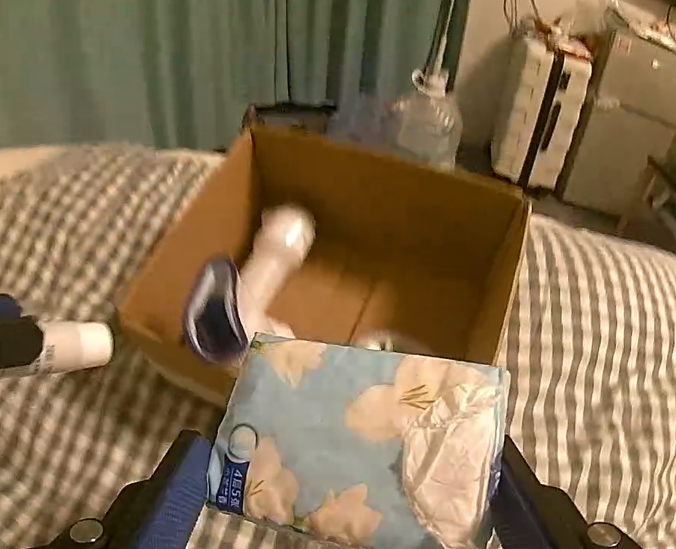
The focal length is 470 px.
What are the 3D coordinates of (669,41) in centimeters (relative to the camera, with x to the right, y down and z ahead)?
(130.2, -97.1, 133.5)

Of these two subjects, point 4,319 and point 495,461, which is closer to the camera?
point 495,461

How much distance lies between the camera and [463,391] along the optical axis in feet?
0.337

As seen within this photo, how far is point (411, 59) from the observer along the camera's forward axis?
2032mm

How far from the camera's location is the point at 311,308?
37.5 cm

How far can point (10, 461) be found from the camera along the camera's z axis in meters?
0.274

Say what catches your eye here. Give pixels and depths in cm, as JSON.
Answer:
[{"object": "floral tissue pack", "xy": [362, 452], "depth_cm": 10.1}, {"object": "small fridge", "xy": [626, 121], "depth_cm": 151.3}]

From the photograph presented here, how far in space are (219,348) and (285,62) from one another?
2.185 m

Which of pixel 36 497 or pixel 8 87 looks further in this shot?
pixel 8 87

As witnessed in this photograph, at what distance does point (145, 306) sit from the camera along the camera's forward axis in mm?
283

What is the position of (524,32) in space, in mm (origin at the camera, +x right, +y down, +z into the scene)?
(755, -1015, 1627)

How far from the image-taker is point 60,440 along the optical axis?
0.964 feet

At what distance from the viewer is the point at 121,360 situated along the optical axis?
0.348 metres

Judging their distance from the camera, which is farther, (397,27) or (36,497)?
(397,27)

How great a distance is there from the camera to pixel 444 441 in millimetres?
98

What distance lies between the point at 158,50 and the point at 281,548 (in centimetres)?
145.4

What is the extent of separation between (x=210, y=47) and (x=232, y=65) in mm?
217

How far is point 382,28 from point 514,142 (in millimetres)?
815
